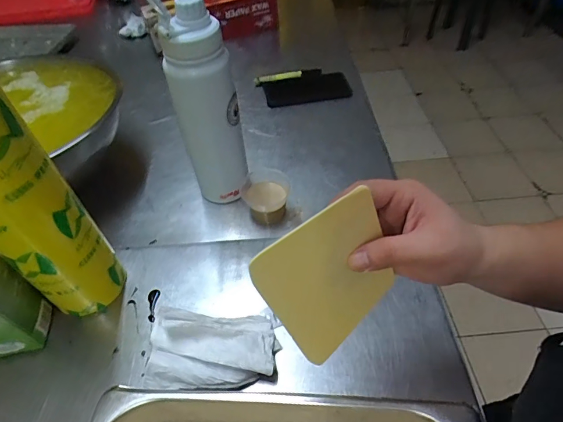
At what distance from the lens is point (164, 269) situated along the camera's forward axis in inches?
19.45

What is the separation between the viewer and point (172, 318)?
391 millimetres

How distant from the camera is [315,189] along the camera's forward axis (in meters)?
0.594

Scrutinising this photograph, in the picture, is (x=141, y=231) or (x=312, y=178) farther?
(x=312, y=178)

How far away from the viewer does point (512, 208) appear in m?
1.984

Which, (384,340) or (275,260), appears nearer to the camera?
(275,260)

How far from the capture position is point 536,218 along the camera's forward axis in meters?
1.961

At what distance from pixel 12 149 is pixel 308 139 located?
18.72 inches

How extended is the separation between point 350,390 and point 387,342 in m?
0.069

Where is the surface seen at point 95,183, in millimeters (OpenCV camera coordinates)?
(-297, -43, 601)

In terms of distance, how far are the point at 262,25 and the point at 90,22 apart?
0.610m

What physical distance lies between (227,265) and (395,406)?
0.857 ft

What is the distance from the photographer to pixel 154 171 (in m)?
0.634

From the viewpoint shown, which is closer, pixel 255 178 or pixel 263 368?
pixel 263 368

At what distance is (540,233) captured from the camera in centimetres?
29.9

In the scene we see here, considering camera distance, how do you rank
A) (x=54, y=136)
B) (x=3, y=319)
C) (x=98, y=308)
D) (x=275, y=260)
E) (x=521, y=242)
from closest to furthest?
(x=275, y=260)
(x=521, y=242)
(x=3, y=319)
(x=98, y=308)
(x=54, y=136)

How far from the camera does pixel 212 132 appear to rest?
48.4 centimetres

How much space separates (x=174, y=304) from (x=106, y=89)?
1.203ft

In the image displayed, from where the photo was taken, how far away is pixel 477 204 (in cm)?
194.2

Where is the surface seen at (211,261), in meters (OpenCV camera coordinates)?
(-0.093, 0.067, 0.497)

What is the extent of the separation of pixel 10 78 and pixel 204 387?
1.851ft

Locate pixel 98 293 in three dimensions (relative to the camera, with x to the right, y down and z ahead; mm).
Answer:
(-216, 98, 444)

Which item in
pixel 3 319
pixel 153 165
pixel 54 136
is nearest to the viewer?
pixel 3 319
